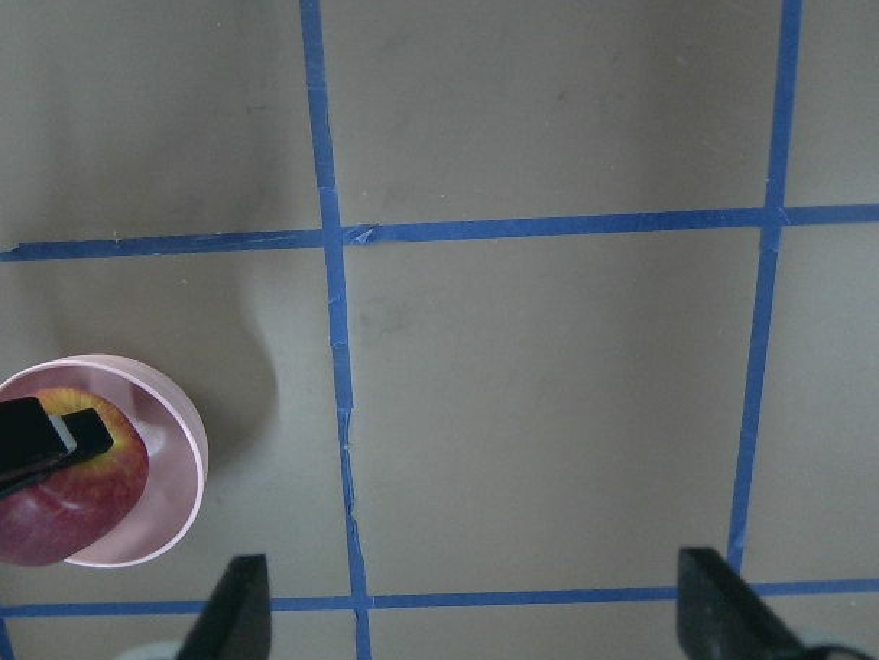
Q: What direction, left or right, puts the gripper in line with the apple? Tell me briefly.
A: The answer is left.
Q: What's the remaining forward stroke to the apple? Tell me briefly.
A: Close to 0.135 metres.
